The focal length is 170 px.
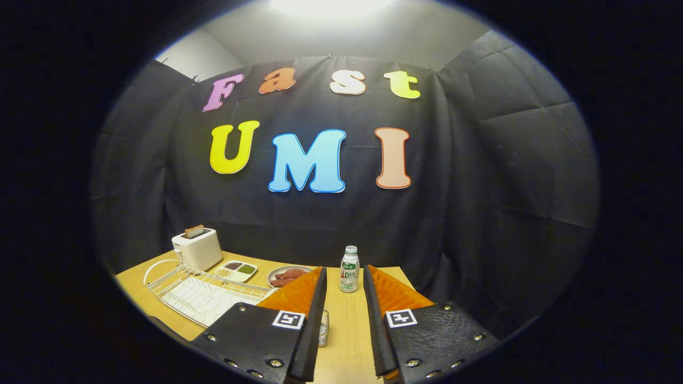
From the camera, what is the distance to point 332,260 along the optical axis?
73.9 centimetres

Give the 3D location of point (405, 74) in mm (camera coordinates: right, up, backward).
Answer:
(335, 820, -707)

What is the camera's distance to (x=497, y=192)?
0.49 meters

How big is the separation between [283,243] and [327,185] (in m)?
0.36

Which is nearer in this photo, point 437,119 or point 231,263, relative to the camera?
point 231,263

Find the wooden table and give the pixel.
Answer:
(347, 341)

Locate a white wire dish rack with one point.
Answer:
(176, 282)

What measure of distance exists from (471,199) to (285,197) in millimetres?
806

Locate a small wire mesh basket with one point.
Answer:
[324,328]

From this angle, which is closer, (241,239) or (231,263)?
(231,263)

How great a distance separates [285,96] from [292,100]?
5.9 cm

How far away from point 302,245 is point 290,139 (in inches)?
21.74

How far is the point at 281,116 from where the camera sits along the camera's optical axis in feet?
2.37

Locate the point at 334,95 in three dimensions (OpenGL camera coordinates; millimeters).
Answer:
(-62, 590, -721)

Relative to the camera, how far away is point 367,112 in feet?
2.36

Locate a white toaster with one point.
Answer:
(197, 248)

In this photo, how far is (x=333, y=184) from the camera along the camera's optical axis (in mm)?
719

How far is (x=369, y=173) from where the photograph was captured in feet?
2.36

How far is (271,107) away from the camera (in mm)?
721

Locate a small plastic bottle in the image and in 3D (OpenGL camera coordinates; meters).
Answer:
(349, 269), at (0.008, -0.250, -0.502)

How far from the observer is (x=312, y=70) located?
0.71m

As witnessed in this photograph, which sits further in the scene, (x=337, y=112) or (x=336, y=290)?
(x=337, y=112)

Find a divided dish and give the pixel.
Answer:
[236, 270]
